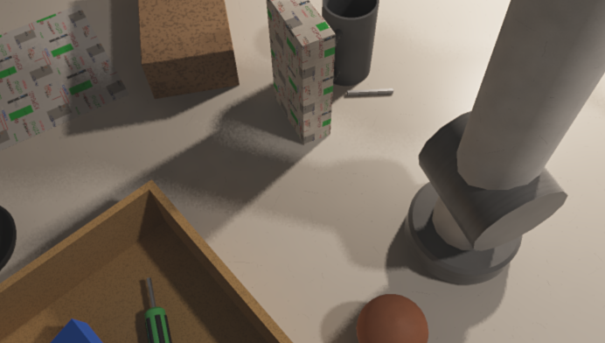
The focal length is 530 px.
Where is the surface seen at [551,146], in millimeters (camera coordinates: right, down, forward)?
(179, -18, 386)

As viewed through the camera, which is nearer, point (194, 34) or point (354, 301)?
point (354, 301)

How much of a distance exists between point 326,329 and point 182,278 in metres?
0.162

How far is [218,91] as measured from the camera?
2.305 feet

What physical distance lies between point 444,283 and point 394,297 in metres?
0.093

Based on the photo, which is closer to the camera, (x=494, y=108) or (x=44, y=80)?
(x=494, y=108)

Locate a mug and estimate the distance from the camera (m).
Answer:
[351, 29], 0.620 m

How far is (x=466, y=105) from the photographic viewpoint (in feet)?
2.242

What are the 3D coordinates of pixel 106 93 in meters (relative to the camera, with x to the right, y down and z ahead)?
(-0.264, -0.105, 0.704)

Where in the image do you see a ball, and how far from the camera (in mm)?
(392, 330), 466 mm

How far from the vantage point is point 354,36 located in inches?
24.80

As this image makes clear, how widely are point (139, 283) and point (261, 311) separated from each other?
165mm

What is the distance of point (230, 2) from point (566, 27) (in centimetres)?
59.3

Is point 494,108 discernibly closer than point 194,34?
Yes

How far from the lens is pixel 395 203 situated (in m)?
0.608

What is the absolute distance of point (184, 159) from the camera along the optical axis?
25.39 inches

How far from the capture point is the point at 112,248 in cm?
55.8

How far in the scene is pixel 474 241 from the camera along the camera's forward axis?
456mm

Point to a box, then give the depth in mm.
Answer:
[184,31], 670 mm

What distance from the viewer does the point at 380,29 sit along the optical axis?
2.492 feet
